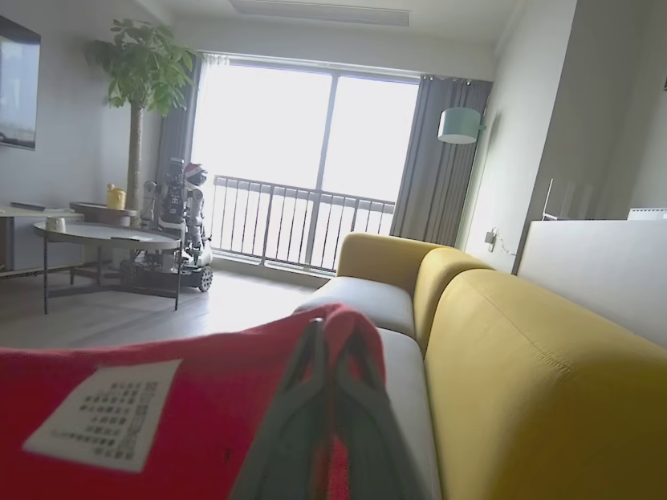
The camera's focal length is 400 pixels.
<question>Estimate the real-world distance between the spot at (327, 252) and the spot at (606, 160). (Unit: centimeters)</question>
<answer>That's roughly 233.3 centimeters.</answer>
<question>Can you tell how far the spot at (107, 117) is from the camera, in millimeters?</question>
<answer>Somewhere near 2797 millimeters.</answer>
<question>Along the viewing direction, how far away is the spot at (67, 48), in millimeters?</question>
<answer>Somewhere near 2376 millimeters.</answer>
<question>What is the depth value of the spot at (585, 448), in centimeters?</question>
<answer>Estimated at 46.9 centimeters.</answer>
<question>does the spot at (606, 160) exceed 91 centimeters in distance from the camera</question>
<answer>yes</answer>
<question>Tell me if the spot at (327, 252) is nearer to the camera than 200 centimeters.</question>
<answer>no</answer>
